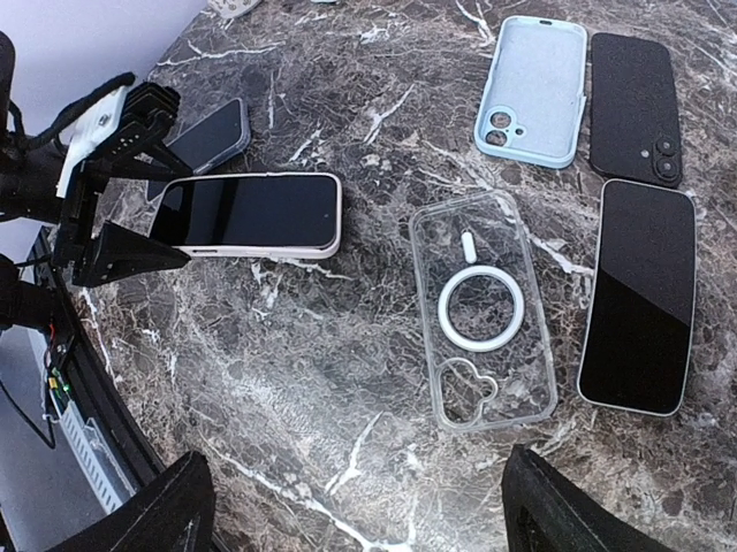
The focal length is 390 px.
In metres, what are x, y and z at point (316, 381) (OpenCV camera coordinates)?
(-0.030, 0.074, 0.274)

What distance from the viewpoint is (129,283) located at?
39.0 cm

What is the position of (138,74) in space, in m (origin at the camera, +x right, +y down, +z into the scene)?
(-0.380, -0.353, 0.551)

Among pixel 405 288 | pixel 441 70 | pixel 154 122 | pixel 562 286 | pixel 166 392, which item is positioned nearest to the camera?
pixel 154 122

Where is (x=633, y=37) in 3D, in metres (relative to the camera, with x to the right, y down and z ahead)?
(0.241, -0.209, 0.241)

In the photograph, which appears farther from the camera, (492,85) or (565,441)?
(492,85)

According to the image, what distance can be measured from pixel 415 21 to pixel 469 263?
0.851 feet

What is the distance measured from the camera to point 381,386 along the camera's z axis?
25.5 centimetres

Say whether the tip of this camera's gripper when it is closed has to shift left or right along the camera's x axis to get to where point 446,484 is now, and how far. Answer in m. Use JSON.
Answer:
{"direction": "right", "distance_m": 0.055}

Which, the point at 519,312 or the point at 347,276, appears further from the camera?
the point at 347,276

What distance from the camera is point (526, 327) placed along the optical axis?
228 mm

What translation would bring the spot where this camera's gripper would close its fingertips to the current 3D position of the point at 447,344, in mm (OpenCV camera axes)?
(57, -9, 152)

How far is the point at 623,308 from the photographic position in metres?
0.201

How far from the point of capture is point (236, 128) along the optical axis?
366 mm

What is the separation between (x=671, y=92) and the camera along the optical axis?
8.43 inches

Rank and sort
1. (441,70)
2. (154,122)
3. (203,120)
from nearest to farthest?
(154,122)
(441,70)
(203,120)

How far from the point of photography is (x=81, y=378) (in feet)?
1.283

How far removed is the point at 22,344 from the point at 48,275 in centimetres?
14.5

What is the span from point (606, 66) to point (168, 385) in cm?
46.8

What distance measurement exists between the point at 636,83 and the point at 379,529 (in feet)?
1.238

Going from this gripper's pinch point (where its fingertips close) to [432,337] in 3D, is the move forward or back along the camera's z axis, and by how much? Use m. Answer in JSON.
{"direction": "forward", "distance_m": 0.157}

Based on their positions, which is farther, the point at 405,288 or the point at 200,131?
the point at 200,131

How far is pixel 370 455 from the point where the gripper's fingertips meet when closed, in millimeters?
165

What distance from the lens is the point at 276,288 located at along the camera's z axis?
1.010 ft

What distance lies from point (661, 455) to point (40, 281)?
753 mm

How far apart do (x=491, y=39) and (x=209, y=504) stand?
1.236ft

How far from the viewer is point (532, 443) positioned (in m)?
0.208
